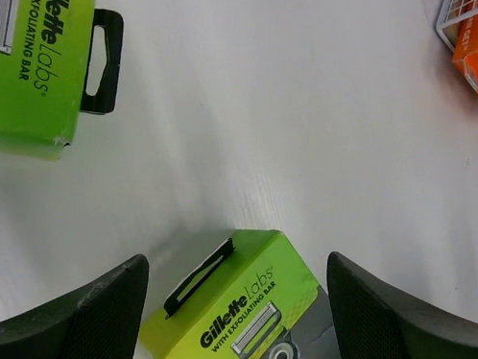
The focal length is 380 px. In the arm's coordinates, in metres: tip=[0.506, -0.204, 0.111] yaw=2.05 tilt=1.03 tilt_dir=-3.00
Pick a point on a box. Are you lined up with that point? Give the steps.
Box: at (242, 335)
Spot straight below the gripper: (159, 253)
Error right in the image ≈ 0.031 m
Error up in the image ≈ -0.043 m
Image right, in the arm's axes = (cos(yaw), sin(yaw)) = (cos(2.05), sin(2.05)) = (-0.461, 0.887)
Image up, in the arm's axes = (-sin(yaw), cos(yaw)) = (-0.887, -0.461)
Move = error right * image right + error up * image up = 0.031 * (-0.461, 0.887) + (-0.043) * (-0.887, -0.461) = (0.024, 0.047) m
New position = tip + move = (0.506, -0.204) + (0.024, 0.047) = (0.530, -0.157) m
Distance to move = sqrt(0.024^2 + 0.047^2) = 0.053 m
Lined up (within 0.02 m)? 0.053 >= 0.02, so no
